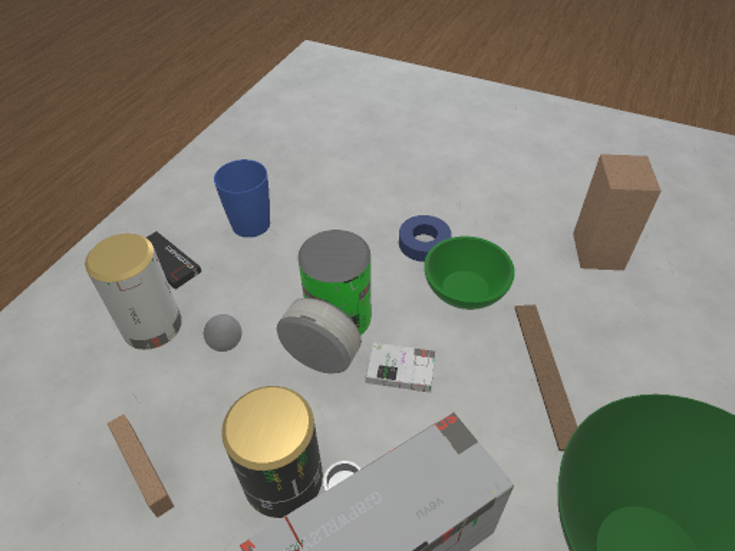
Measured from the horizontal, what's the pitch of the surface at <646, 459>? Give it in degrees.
57
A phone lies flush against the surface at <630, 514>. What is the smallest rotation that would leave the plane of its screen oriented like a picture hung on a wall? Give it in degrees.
89
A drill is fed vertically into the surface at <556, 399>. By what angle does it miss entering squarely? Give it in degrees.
0
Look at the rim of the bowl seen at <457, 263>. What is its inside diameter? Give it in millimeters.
95
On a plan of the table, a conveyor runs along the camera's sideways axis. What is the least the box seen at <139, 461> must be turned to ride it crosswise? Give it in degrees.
36
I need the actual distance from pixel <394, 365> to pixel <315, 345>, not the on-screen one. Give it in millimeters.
89
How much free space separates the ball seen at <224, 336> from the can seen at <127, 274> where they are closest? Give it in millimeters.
37
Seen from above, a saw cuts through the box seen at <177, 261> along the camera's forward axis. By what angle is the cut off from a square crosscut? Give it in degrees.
42
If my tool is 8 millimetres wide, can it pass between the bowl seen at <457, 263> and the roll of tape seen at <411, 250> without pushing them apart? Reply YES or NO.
YES
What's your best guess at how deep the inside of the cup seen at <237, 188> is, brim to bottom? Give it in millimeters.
79
